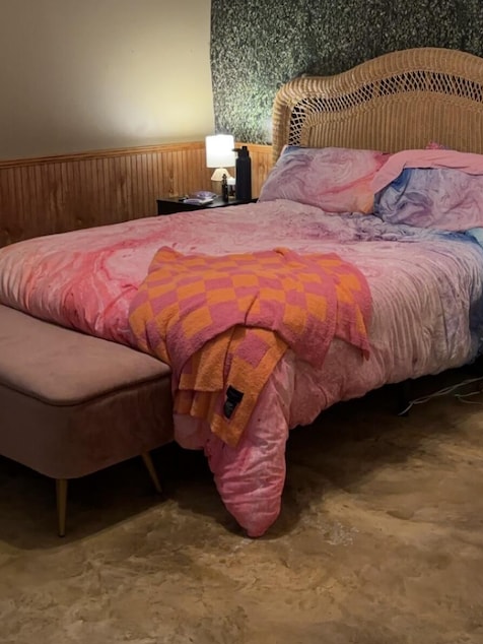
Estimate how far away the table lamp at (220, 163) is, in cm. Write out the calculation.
Edge pixels: (220, 134), (221, 190)
Real size: about 33.4 cm
Size in pixels = sqrt((221 - 220)^2 + (190 - 134)^2) = 56 px
Focal length: about 900 px
Distance = focal length * real size / size in pixels = 900 * 33.4 / 56 = 536.8 cm
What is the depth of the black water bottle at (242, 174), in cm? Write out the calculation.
Edge pixels: (242, 145), (243, 203)
Real size: about 34.4 cm
Size in pixels = sqrt((243 - 242)^2 + (203 - 145)^2) = 58 px
Distance = focal length * real size / size in pixels = 900 * 34.4 / 58 = 533.8 cm
